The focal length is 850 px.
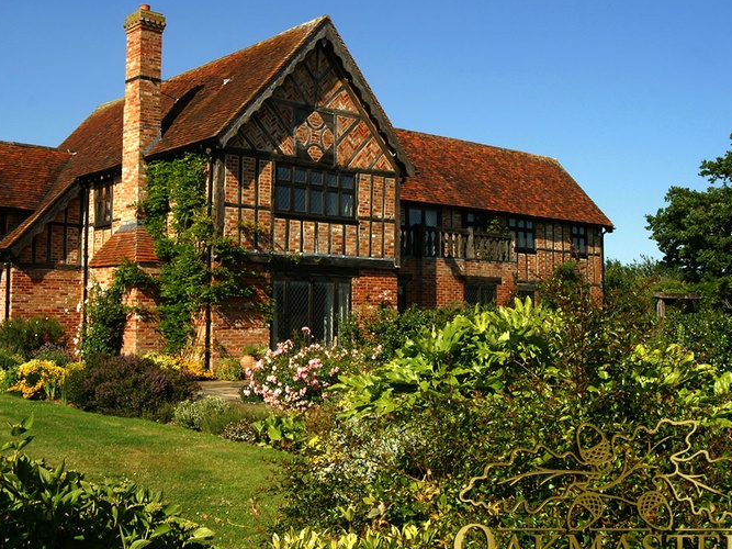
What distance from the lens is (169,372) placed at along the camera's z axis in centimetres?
1515

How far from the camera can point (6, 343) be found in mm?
21165

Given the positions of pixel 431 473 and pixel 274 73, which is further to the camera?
pixel 274 73

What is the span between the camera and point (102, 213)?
913 inches

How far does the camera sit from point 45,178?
2561 centimetres

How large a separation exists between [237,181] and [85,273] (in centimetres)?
601

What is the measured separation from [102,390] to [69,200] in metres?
10.5

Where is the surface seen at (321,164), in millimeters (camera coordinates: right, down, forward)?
(-1165, -2852, 22000)

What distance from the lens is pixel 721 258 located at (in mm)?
40184

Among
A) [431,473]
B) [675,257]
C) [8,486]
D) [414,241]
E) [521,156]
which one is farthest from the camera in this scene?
[675,257]

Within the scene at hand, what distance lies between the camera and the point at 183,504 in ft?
27.1

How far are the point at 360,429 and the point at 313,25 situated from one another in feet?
55.2

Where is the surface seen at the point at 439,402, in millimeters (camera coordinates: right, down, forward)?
(479, 836, 5621)

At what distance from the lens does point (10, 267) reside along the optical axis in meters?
22.3

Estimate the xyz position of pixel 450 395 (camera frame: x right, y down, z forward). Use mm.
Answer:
(556, 799, 5671)

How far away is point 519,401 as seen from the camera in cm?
523

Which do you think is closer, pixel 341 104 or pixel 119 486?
pixel 119 486

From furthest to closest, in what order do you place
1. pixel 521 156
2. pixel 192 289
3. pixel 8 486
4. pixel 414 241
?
pixel 521 156, pixel 414 241, pixel 192 289, pixel 8 486

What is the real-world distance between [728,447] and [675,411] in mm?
346

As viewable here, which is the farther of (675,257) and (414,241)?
(675,257)

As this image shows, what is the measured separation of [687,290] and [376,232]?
9340 mm

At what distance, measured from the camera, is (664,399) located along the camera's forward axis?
17.0 ft

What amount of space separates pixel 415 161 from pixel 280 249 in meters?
10.3
